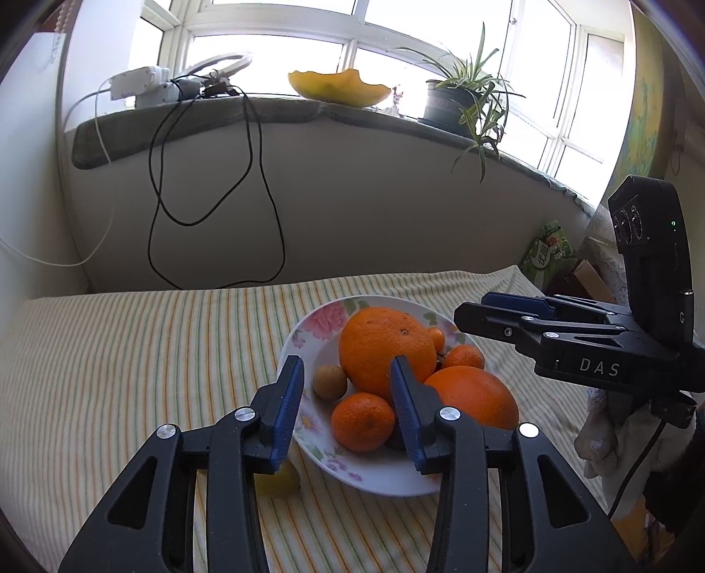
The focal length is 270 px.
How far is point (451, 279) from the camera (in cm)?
35.7
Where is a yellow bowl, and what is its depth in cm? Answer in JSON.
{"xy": [339, 88], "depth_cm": 32.9}
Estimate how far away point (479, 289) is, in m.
0.352
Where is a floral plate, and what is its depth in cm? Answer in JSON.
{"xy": [384, 481], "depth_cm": 13.1}
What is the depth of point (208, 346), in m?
0.211
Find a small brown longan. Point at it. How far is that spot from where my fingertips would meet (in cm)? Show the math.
Where the fingertips would meet: pixel (347, 363), depth ≈ 13.1 cm
Small brown longan: pixel (329, 381), depth ≈ 17.9 cm
Forward = object depth - fingertip depth = 17.9 - 13.1 = 4.8 cm
Right of the fingertips ≈ -1.2 cm
Down from the fingertips ≈ 2.6 cm
Distance = √(forward² + right² + down²) = √(4.8² + (-1.2)² + 2.6²) = 5.6 cm
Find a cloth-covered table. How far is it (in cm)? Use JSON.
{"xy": [132, 353], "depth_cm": 18.0}
